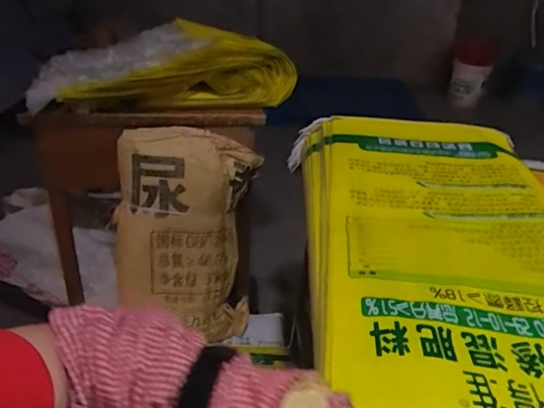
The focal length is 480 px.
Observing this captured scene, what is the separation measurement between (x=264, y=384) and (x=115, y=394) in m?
0.092

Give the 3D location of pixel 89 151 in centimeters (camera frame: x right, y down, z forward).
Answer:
(-45.7, -13.2, 120.2)

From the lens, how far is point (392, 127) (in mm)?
1020

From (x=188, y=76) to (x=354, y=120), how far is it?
15.47 inches

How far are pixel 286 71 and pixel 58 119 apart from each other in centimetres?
55.7

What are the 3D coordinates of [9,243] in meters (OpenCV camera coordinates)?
(-0.812, 0.122, 1.486)

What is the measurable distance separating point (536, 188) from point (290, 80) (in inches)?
25.25

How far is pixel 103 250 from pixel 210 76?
647mm

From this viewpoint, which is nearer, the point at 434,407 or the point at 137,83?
the point at 434,407

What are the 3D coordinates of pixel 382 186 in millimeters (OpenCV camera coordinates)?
(194, -30, 837)

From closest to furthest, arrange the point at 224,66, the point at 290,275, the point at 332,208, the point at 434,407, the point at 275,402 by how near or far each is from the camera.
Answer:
1. the point at 275,402
2. the point at 434,407
3. the point at 332,208
4. the point at 224,66
5. the point at 290,275

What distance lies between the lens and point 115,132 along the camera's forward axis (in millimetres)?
1169

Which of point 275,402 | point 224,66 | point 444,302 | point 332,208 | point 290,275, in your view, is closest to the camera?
point 275,402

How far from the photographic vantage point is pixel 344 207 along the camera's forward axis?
78.0cm

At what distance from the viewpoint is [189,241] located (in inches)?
47.50

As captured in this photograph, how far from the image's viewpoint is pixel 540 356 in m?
0.498

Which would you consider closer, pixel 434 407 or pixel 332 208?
pixel 434 407

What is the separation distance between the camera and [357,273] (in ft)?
2.006

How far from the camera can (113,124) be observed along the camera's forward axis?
1.144 metres

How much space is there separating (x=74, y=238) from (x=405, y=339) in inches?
45.89

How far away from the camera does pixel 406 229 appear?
718mm

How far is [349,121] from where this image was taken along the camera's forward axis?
1047mm

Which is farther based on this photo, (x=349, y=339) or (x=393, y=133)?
(x=393, y=133)
